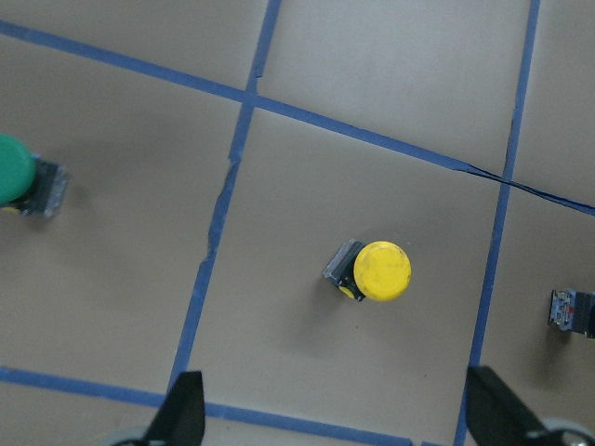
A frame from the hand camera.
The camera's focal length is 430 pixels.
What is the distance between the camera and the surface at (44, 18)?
0.309 m
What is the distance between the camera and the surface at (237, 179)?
0.335 m
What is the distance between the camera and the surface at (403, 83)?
0.373 m
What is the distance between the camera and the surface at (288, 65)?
0.351 m
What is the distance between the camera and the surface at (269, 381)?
0.330 m
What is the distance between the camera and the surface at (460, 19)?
0.391 m
